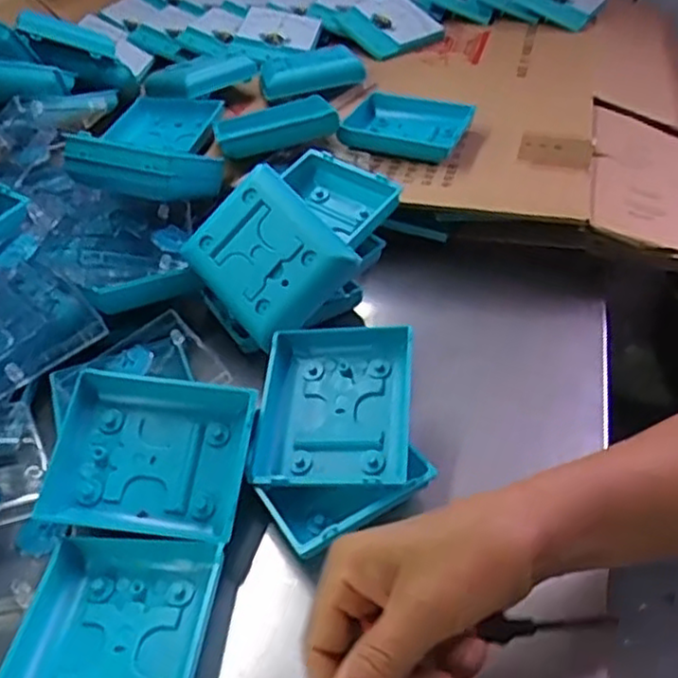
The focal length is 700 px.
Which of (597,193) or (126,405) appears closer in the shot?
(126,405)

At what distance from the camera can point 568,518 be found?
0.984ft

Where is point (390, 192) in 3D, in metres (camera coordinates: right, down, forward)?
(0.039, -0.109, 0.521)

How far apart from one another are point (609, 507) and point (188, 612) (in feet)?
0.736

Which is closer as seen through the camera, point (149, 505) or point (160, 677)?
point (160, 677)

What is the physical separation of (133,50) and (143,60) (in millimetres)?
15

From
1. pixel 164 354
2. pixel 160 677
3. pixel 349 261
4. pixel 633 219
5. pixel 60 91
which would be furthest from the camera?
pixel 60 91

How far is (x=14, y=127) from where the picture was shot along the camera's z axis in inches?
24.71

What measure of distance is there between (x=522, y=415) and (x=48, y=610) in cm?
32.7

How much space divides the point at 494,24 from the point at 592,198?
49.0 centimetres

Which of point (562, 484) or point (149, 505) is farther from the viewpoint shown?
point (149, 505)

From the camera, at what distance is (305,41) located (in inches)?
33.43

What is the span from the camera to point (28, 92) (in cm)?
64.1

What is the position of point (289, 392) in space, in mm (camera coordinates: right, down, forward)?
(-33, 36, 465)

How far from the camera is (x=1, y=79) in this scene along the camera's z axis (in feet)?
2.066

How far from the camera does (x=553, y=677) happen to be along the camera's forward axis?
353 millimetres

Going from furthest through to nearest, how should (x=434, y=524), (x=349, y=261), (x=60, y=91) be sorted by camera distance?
(x=60, y=91) → (x=349, y=261) → (x=434, y=524)

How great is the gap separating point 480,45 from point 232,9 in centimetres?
33.1

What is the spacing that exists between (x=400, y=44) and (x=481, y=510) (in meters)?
0.718

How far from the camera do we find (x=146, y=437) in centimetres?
43.3

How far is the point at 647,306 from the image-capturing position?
129.0 cm

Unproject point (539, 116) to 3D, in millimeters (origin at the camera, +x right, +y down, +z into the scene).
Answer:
(282, -313, 982)

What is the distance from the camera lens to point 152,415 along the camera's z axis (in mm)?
438
